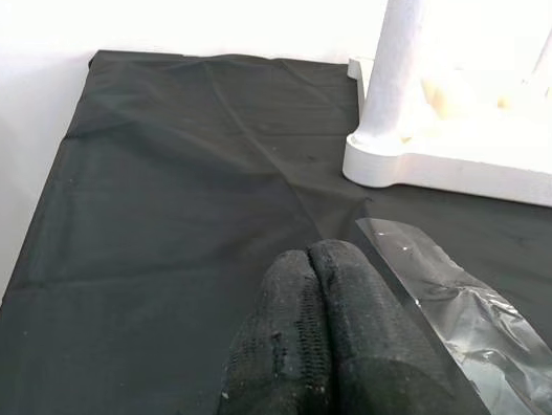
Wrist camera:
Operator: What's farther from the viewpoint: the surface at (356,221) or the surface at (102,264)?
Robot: the surface at (356,221)
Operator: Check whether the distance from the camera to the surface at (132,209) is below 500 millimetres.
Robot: yes
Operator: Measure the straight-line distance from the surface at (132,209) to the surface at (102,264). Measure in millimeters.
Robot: 63 millimetres
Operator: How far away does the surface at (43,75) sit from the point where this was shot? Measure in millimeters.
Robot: 735 millimetres
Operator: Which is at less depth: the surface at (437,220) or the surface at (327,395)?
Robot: the surface at (327,395)
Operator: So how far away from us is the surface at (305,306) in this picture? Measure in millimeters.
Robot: 72 millimetres
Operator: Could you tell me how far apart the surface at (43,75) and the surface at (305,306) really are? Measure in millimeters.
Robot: 811 millimetres
